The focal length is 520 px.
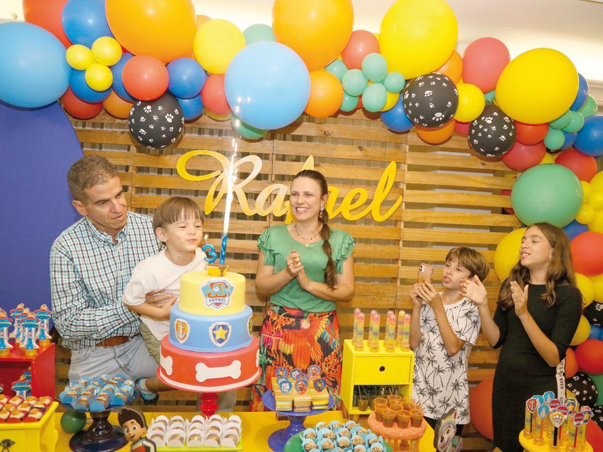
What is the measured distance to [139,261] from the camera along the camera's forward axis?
281cm

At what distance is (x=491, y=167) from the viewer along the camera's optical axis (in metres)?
4.31

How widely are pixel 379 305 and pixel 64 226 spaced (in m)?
2.45

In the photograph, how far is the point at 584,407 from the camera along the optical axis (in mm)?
2082

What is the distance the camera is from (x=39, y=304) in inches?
145

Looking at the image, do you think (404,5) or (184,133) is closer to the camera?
(404,5)

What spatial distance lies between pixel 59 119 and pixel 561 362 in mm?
3625

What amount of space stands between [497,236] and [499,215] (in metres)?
0.17

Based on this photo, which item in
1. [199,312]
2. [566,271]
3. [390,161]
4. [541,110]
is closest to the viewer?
[199,312]

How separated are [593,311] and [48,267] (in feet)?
13.3

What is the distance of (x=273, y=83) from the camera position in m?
3.11

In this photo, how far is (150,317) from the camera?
2.58 metres

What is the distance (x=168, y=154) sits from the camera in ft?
14.1

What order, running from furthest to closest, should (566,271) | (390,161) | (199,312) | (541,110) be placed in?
1. (390,161)
2. (541,110)
3. (566,271)
4. (199,312)

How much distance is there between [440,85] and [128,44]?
1.98 m

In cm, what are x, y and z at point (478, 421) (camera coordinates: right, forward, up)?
(135, 396, -149)

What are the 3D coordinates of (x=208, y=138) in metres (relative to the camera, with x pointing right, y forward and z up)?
(-0.71, 4.03, 0.67)

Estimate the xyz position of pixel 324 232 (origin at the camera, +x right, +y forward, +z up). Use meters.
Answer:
(0.14, 3.22, -0.04)

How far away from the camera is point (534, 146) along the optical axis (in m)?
3.94

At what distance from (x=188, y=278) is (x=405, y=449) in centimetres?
115

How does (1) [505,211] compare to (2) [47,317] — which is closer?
(2) [47,317]

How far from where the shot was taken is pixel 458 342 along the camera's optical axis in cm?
300

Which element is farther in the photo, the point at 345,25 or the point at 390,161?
the point at 390,161
